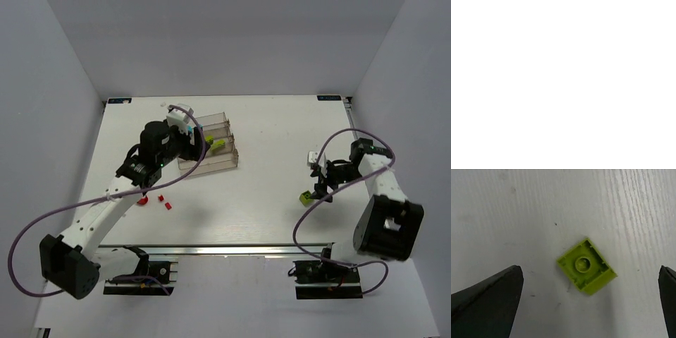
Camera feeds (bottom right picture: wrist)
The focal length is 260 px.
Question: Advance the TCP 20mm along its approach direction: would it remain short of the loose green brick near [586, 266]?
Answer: yep

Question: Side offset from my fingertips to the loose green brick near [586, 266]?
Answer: Around 6mm to the left.

